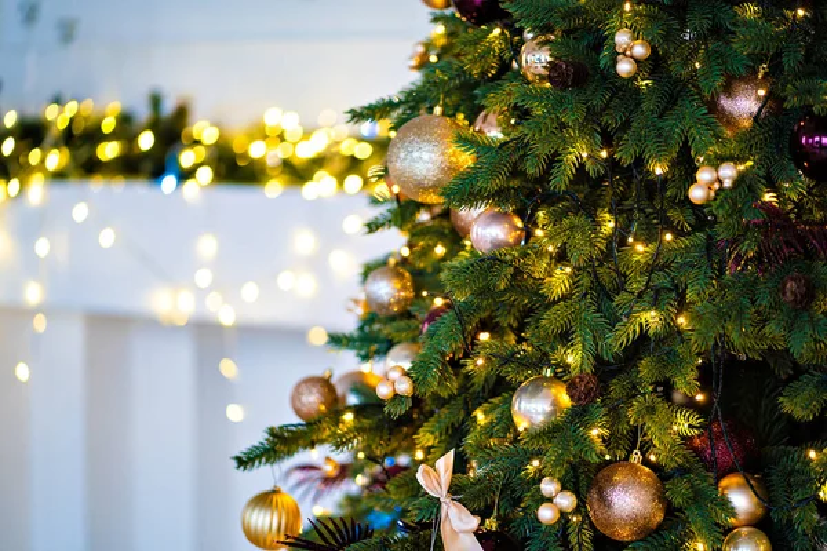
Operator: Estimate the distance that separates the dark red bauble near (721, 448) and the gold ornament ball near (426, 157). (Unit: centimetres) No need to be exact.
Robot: 47
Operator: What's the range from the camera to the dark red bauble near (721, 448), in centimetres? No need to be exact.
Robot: 147
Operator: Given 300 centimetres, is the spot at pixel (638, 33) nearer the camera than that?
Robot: yes
